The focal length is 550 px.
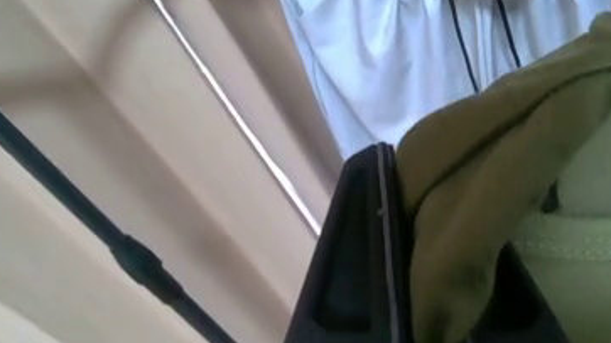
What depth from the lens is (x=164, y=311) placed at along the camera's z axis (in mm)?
957

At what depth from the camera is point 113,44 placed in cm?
67.5

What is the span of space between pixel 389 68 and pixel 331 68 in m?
0.07

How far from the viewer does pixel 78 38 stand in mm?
679

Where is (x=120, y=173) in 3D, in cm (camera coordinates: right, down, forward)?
(-24.5, 0.2, 77.3)

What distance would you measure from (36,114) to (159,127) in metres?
0.15

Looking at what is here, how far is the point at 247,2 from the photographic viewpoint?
2.328ft

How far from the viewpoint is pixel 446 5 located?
54.1 cm

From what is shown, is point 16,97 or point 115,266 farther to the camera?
point 115,266

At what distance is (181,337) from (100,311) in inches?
6.55

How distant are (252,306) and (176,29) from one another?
1.740 ft

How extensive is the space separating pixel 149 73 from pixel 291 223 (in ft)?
1.02

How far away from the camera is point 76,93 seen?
28.02 inches

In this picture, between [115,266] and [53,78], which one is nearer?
[53,78]

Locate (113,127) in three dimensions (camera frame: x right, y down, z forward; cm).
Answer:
(-24.8, -5.7, 75.7)

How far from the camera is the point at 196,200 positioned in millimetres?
872

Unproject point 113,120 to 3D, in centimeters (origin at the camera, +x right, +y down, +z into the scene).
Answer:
(-24.8, -6.6, 75.6)

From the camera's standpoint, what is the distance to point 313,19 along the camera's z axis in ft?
2.12

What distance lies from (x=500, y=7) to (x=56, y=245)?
662 millimetres

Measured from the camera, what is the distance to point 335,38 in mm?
645
